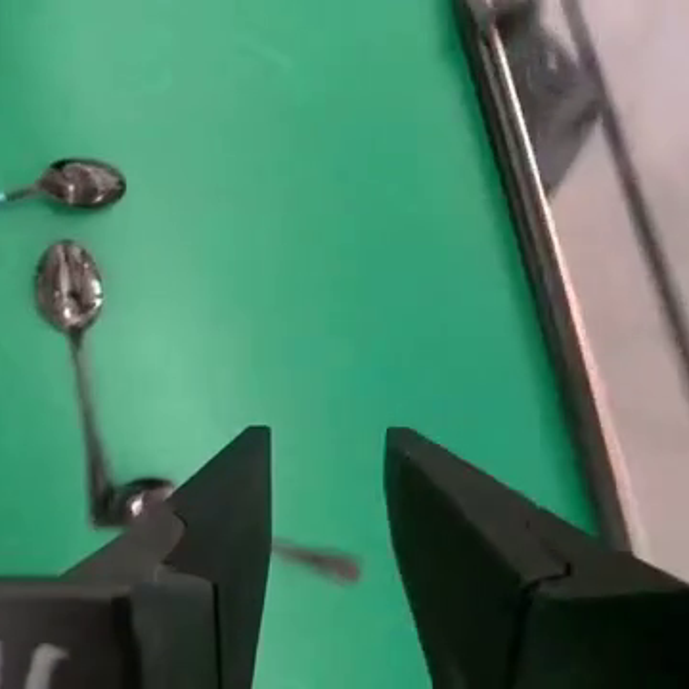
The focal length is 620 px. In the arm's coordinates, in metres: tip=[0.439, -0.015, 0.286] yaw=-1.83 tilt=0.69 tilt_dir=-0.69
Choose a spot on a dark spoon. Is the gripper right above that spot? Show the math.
Dark spoon: pixel (64, 288)
Spot straight below the gripper: (134, 492)
Offset right in the image ≈ -0.050 m
Offset up in the image ≈ 0.118 m
Image right, in the arm's axes = (cos(yaw), sin(yaw)) = (cos(-1.83), sin(-1.83)) = (-0.256, -0.967)
Image up, in the arm's axes = (-sin(yaw), cos(yaw)) = (0.967, -0.256)
Move = offset right × image right + offset up × image up = -0.050 × (-0.256, -0.967) + 0.118 × (0.967, -0.256) = (0.127, 0.018) m
Target = tip + move = (0.439, -0.015) + (0.127, 0.018) = (0.566, 0.003) m
Distance to move = √(0.127² + 0.018²) = 0.128 m
Lined up (within 0.02 m)? 0.128 ≥ 0.02, so no
